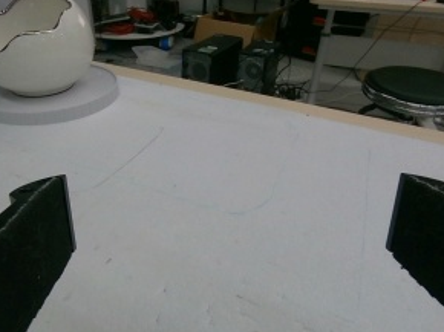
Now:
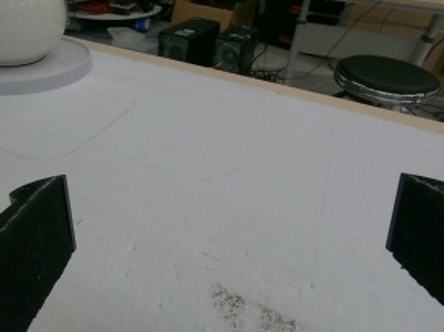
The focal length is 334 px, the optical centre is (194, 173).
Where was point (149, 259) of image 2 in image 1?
[181, 302]
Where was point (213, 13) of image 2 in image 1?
[235, 28]
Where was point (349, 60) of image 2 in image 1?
[378, 72]
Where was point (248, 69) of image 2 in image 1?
[272, 83]
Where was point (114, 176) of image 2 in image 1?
[143, 210]
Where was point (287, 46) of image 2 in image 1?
[311, 58]
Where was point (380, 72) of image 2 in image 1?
[412, 84]
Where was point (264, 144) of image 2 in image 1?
[296, 172]
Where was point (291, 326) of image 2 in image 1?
out of view
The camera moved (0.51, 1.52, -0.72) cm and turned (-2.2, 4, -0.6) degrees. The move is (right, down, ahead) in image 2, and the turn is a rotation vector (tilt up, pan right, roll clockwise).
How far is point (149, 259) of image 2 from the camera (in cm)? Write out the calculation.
In image 1: (181, 302)
Lens distortion: small
With the camera's turn undone = (181, 302) rotated by (2.2, -4, 0.6) degrees = (157, 288)
Parallax in y = 288 - 259 = 29 px
Pixels from centre = 288 - 173 = 115 px
Depth = (focal length * move down - pixels from centre * move ahead) / parallax = (334 * 1.52 - 115 * (-0.72)) / 29 = (507.68 - (-82.8)) / 29 = 590.48 / 29 = 20.4 cm
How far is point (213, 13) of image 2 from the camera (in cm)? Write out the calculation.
In image 1: (235, 28)
Lens distortion: small
With the camera's turn undone = (235, 28) rotated by (2.2, -4, 0.6) degrees = (214, 14)
Parallax in x = 214 - 213 = 1 px, too small to triangulate
Depth by eye ~ 232.1 cm
